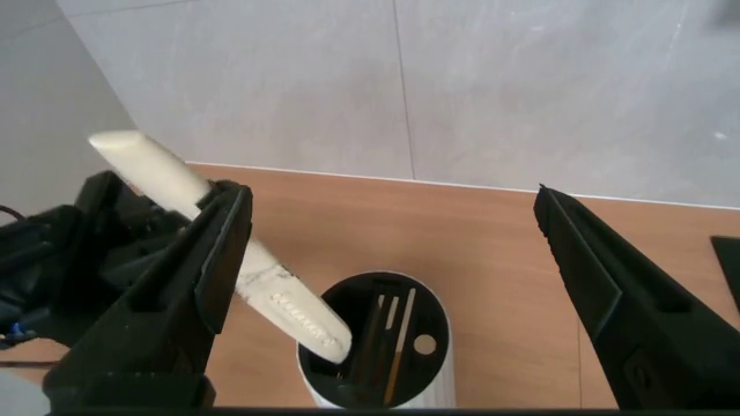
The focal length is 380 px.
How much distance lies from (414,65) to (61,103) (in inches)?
31.85

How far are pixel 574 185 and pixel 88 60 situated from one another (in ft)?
3.668

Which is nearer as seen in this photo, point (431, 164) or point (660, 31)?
point (660, 31)

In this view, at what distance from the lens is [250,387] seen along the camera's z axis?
55.3 centimetres

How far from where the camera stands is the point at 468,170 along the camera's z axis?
75.2 cm

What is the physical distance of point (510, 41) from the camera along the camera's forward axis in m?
0.564

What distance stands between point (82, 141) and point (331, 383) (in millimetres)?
918

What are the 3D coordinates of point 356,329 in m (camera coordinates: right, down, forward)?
(-0.011, 0.124, 0.377)

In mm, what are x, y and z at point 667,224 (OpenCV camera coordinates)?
(518, 30, 632)

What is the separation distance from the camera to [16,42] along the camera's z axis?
0.764 m

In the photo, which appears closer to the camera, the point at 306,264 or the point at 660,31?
the point at 660,31

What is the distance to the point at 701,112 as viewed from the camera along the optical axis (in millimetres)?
537

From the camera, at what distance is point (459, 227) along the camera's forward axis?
736mm

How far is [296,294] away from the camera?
29.6cm

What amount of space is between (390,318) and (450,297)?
0.275 metres

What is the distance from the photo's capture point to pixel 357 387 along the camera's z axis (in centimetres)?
32.8
